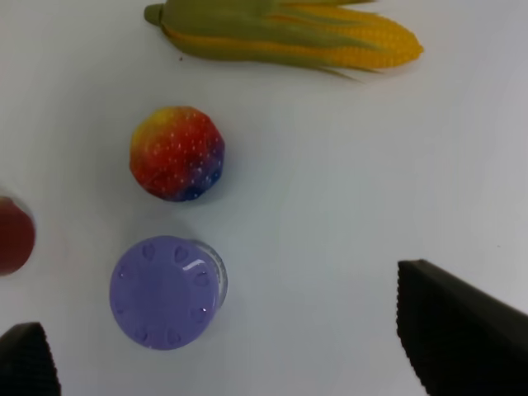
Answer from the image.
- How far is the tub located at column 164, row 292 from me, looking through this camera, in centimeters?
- 34.3 cm.
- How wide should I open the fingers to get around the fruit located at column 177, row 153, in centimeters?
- 6.6 cm.
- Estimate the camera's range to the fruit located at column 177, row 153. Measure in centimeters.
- 33.6 cm.
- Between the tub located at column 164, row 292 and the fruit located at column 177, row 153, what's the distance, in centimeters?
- 9.6 cm.
